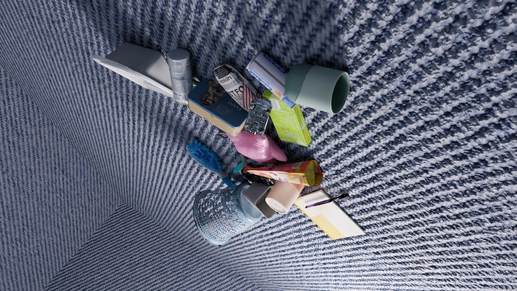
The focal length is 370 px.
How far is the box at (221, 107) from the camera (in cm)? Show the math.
Endpoints: (190, 91), (244, 126)
Real size ≈ 17.4 cm
Apparent size = √((244 − 190)² + (126 − 91)²) = 64 px
Distance from the camera = focal length × real size / apparent size = 370 × 17.4 / 64 = 100.6 cm
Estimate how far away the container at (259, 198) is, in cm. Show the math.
Endpoints: (249, 185), (275, 213)
Real size ≈ 13.1 cm
Apparent size = √((275 − 249)² + (213 − 185)²) = 38 px
Distance from the camera = focal length × real size / apparent size = 370 × 13.1 / 38 = 127.6 cm
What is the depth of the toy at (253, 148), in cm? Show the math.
Endpoints: (227, 134), (286, 160)
Real size ≈ 18.7 cm
Apparent size = √((286 − 227)² + (160 − 134)²) = 64 px
Distance from the camera = focal length × real size / apparent size = 370 × 18.7 / 64 = 108.1 cm
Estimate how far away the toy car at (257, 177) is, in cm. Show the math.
Endpoints: (241, 170), (273, 185)
Real size ≈ 11.8 cm
Apparent size = √((273 − 241)² + (185 − 170)²) = 35 px
Distance from the camera = focal length × real size / apparent size = 370 × 11.8 / 35 = 124.7 cm
